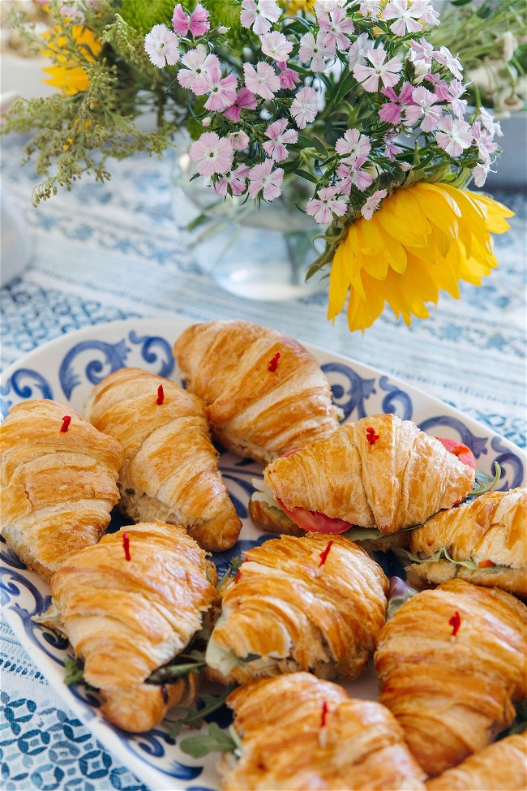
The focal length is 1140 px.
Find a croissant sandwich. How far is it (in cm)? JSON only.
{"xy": [363, 479], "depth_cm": 62.2}
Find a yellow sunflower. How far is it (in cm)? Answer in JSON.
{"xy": [413, 251], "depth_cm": 65.2}
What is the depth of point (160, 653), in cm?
55.6
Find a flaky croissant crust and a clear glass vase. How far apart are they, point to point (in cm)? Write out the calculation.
Flaky croissant crust: at (132, 608), depth ≈ 55.8 cm
Clear glass vase: at (248, 237), depth ≈ 82.4 cm
Offset in the image plane ≈ 22.5 cm
Depth offset = 82.4 − 55.8 = 26.6 cm
Total distance = √(offset in the image plane² + depth offset²) = √(22.5² + 26.6²) = 34.8 cm
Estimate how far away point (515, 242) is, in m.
0.944
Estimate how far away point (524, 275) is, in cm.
91.0
